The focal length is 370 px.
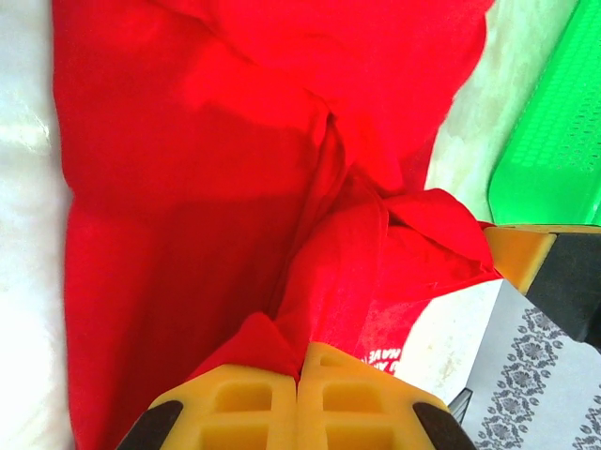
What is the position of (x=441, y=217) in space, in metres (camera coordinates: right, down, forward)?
(0.078, -0.006, 0.194)

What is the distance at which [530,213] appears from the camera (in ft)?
1.189

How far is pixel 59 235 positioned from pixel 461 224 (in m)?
0.182

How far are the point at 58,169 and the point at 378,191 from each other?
0.143 meters

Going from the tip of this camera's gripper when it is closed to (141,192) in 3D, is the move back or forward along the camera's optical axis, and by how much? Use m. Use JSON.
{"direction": "forward", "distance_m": 0.025}

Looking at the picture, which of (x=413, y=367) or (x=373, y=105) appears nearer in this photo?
(x=373, y=105)

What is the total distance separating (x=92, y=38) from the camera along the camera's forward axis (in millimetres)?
98

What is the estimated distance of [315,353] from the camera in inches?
3.32

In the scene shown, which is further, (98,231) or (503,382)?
(503,382)

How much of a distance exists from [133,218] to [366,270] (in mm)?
88

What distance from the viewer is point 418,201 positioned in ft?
0.635

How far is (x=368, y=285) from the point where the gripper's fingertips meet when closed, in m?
0.062

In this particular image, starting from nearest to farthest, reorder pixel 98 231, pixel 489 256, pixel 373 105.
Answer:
pixel 98 231 < pixel 373 105 < pixel 489 256

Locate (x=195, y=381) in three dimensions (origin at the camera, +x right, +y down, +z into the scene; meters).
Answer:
(-0.019, 0.030, 0.071)

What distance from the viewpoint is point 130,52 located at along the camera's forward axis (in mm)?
104

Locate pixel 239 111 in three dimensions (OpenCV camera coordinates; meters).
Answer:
(-0.020, -0.043, 0.136)

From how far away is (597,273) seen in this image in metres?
0.178

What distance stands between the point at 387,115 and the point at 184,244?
118 mm

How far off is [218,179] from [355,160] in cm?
7.2

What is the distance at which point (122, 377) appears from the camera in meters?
0.135

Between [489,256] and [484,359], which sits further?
[484,359]

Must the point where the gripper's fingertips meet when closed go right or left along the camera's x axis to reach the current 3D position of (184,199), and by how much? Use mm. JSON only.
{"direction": "left", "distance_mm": 40}

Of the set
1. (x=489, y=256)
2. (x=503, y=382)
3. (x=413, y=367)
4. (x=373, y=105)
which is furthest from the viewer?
(x=503, y=382)

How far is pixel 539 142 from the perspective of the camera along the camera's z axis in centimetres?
36.6

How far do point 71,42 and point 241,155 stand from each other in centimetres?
6.4

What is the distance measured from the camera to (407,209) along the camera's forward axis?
0.190m

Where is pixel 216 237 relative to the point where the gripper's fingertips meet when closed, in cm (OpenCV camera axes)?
(-3.2, -3.0, 5.2)
